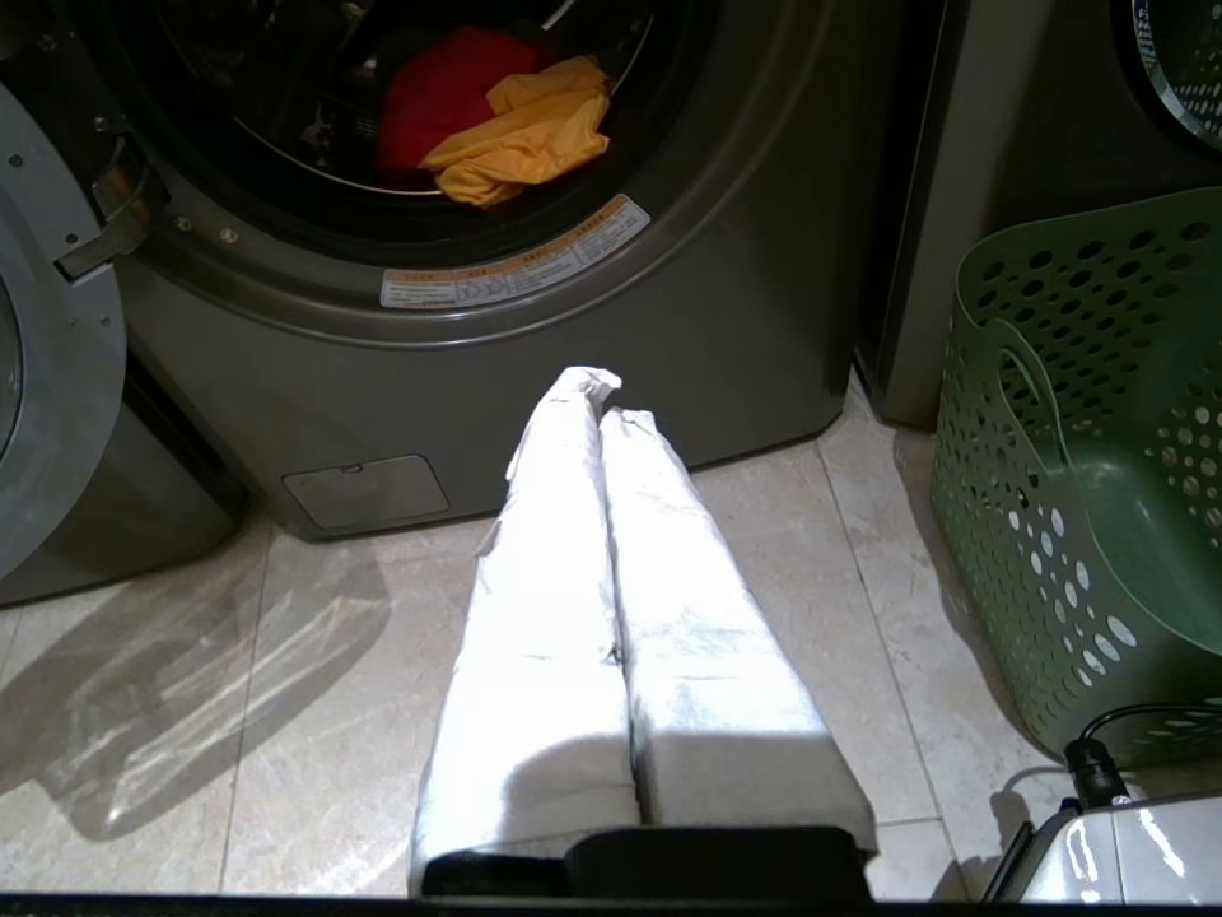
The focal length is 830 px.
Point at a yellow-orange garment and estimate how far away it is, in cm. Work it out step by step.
Position in the image: (511, 154)
Opposite edges: (435, 175), (607, 89)
Apparent span = sqrt((607 - 435)^2 + (175 - 89)^2) = 192 px
Actual span ≈ 16.9 cm
Distance from the camera = focal length * actual span / apparent span = 830 * 16.9 / 192 = 73.1 cm
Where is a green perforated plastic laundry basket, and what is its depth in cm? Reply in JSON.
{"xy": [1133, 473], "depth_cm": 82.5}
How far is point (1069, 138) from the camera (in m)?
0.624
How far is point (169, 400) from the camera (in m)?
0.873
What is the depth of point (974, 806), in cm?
70.6
